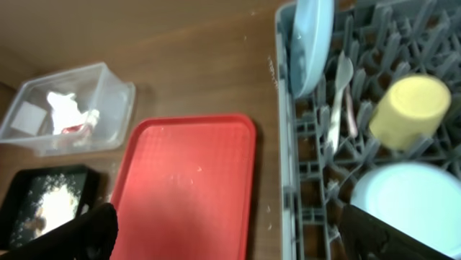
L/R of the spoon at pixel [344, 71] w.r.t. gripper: Right.
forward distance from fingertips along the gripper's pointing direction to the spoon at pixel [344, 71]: 304 millimeters.
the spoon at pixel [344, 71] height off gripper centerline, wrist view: Up: 2 millimeters.
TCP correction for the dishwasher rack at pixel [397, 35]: Right: 234 millimeters, then up: 56 millimeters.
